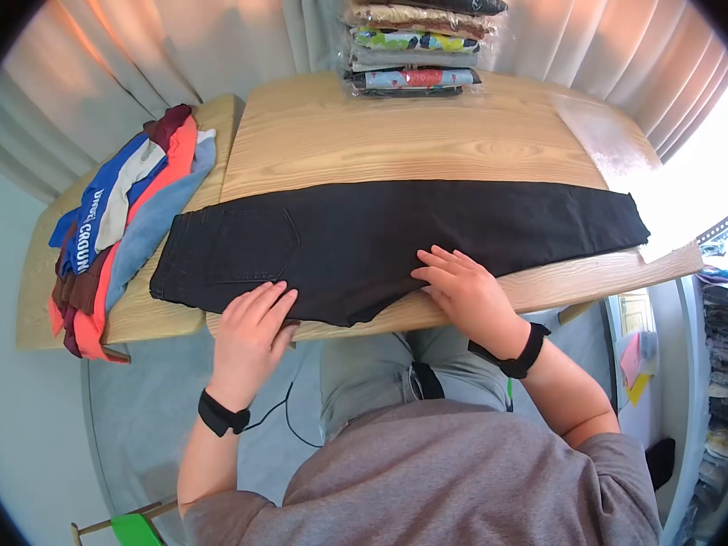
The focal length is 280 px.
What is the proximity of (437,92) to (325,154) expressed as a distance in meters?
0.271

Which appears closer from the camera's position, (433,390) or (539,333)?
(539,333)

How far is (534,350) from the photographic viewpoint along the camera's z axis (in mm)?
254

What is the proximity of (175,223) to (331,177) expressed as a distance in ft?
0.838

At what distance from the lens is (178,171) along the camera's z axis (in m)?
0.420

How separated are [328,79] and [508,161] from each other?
41.9 centimetres

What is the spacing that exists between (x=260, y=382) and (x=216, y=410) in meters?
0.062

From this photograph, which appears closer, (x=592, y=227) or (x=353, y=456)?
(x=353, y=456)

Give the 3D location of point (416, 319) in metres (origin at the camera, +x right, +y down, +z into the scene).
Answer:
(0.064, 0.057, 0.334)

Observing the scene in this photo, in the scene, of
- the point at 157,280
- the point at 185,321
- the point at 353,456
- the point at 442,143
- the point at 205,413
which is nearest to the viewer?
the point at 353,456

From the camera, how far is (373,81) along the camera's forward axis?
0.424 m

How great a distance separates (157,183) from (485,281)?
0.575 m

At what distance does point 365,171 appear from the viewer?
39.6cm

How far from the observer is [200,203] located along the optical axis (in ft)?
1.360

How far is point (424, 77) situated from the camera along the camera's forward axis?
0.418 m

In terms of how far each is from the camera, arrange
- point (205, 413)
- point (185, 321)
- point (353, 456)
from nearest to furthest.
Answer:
point (353, 456) → point (205, 413) → point (185, 321)

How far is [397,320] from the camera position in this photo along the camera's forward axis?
13.04 inches

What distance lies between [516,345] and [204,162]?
0.572 m

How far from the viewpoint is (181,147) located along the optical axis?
453mm

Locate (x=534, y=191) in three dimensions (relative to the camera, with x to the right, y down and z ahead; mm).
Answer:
(266, -132, 368)

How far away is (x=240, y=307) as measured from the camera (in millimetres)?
297

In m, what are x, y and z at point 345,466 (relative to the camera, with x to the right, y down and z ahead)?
(-0.017, 0.165, 0.198)
